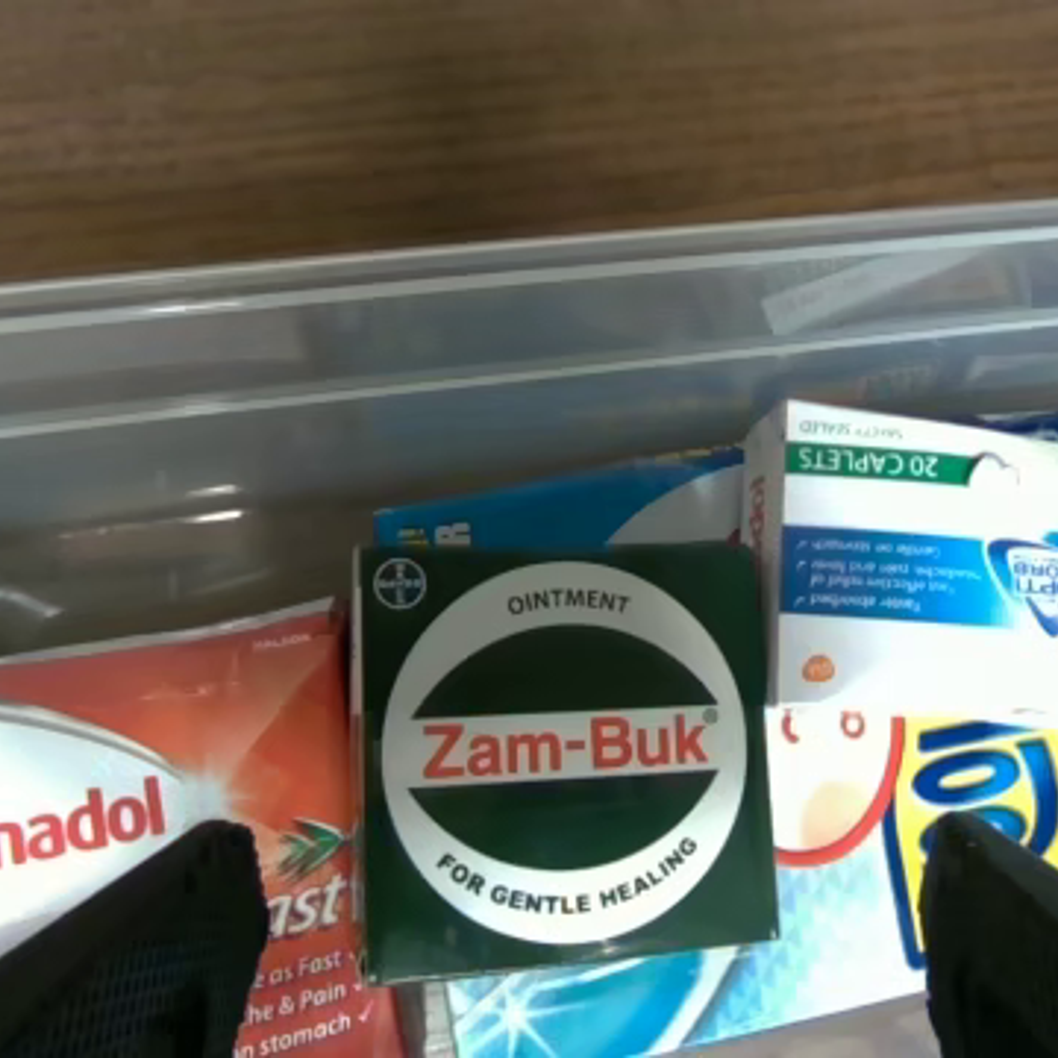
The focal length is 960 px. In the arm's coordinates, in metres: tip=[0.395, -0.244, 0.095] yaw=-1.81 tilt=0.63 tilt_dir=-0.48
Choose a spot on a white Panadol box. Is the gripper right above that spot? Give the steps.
White Panadol box: pixel (1027, 583)
Going straight down, the gripper lands at: (506, 806)
Offset right in the image ≈ 0.084 m
Offset up in the image ≈ 0.035 m
Image right, in the arm's axes = (cos(yaw), sin(yaw)) = (cos(-1.81), sin(-1.81)) = (-0.237, -0.972)
Image up, in the arm's axes = (-sin(yaw), cos(yaw)) = (0.972, -0.237)
Move = offset right × image right + offset up × image up = 0.084 × (-0.237, -0.972) + 0.035 × (0.972, -0.237) = (0.014, -0.090) m
Goal = tip + move = (0.395, -0.244) + (0.014, -0.090) = (0.409, -0.334) m
Length of the move = √(0.014² + (-0.090)²) = 0.091 m
Lined up (within 0.02 m)? 0.091 ≥ 0.02, so no
